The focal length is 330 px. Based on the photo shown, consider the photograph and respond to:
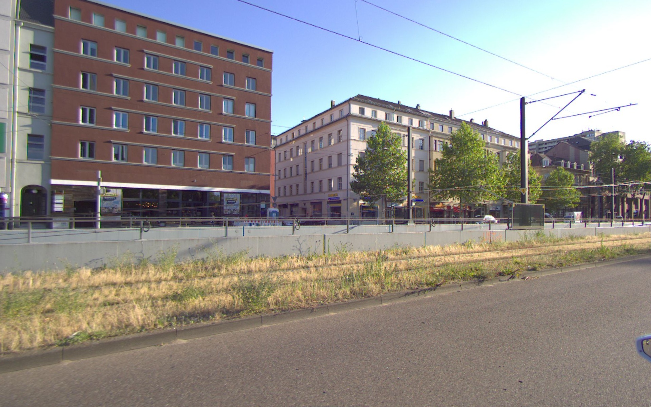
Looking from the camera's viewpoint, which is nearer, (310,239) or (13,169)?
(310,239)

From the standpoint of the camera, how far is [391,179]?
42.5m

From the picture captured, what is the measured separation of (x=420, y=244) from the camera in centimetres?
1272

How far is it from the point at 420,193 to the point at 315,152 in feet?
60.1

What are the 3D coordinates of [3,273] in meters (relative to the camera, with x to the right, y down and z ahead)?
(-6.24, 1.25, 6.43)

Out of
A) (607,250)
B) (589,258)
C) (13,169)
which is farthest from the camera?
(13,169)

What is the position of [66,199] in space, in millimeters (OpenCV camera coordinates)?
(-23748, -536, 30289)

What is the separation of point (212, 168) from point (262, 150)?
634 centimetres

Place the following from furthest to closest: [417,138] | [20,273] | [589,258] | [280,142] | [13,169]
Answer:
[280,142] > [417,138] > [13,169] > [589,258] > [20,273]

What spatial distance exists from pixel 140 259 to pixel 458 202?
49.4m

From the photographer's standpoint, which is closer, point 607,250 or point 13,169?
point 607,250

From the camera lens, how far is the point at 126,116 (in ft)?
108

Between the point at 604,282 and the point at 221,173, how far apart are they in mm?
35733

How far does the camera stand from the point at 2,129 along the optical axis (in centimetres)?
2809

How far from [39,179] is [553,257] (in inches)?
1485

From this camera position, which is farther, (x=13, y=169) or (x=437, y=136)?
(x=437, y=136)

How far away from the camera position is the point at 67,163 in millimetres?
30365

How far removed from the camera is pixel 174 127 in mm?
35256

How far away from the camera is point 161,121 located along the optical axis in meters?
34.4

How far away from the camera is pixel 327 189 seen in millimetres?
51862

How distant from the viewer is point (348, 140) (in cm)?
4706

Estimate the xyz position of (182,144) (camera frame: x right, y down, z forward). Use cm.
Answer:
(-1548, -622, 3543)

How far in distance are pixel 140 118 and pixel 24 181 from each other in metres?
10.8
